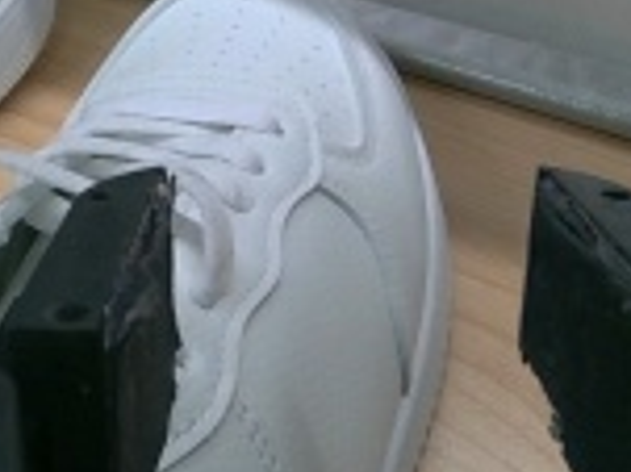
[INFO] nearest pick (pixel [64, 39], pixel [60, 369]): pixel [60, 369]
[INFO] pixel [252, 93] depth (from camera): 8.3 inches
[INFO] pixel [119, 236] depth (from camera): 3.4 inches
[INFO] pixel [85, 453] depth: 2.9 inches
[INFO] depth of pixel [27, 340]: 2.8 inches
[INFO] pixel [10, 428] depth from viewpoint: 2.5 inches
